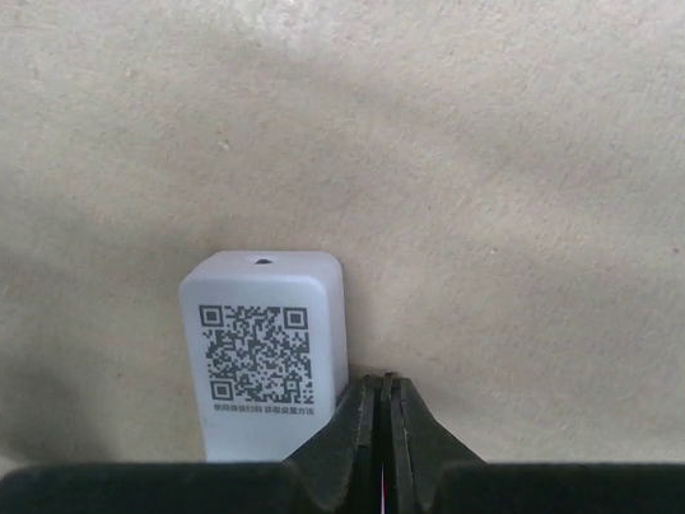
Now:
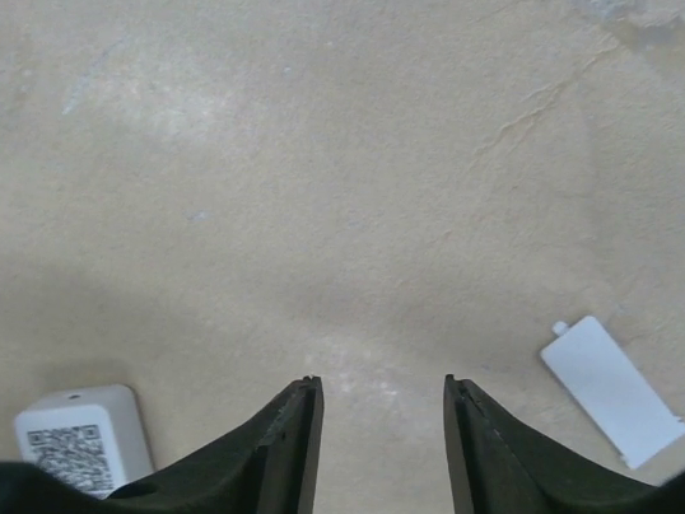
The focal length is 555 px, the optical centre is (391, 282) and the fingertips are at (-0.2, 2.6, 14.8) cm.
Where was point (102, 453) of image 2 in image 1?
[306, 351]
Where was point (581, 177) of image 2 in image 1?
out of view
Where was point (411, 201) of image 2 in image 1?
out of view
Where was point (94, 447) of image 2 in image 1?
[297, 340]
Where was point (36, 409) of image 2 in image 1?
[210, 271]
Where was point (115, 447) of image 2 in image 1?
[326, 345]
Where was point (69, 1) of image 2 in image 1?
out of view
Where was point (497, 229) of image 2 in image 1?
out of view
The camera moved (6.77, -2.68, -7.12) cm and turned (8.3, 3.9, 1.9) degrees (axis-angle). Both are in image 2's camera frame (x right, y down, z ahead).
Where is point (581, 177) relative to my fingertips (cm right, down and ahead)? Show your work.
Same point in image 1: out of view, so can't triangulate
Depth by eye ≈ 19.0 cm
Right of the camera = (x − centre x) × depth ÷ focal length = (581 − 391) × 19.0 ÷ 555 = 6.5 cm
Down from the camera = (y − centre y) × depth ÷ focal length = (177 − 282) × 19.0 ÷ 555 = -3.6 cm
From the fingertips = (right, down, depth) − fingertips = (6.5, -3.6, 19.0) − (-0.2, 2.6, 14.8) = (6.7, -6.2, 4.2) cm
Between the fingers? no
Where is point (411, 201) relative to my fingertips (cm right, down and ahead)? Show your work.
Same point in image 1: out of view, so can't triangulate
Depth by eye ≈ 19.2 cm
Right of the camera = (x − centre x) × depth ÷ focal length = (411 − 391) × 19.2 ÷ 555 = 0.7 cm
Down from the camera = (y − centre y) × depth ÷ focal length = (201 − 282) × 19.2 ÷ 555 = -2.8 cm
From the fingertips = (right, down, depth) − fingertips = (0.7, -2.8, 19.2) − (-0.2, 2.6, 14.8) = (0.9, -5.4, 4.4) cm
Between the fingers? no
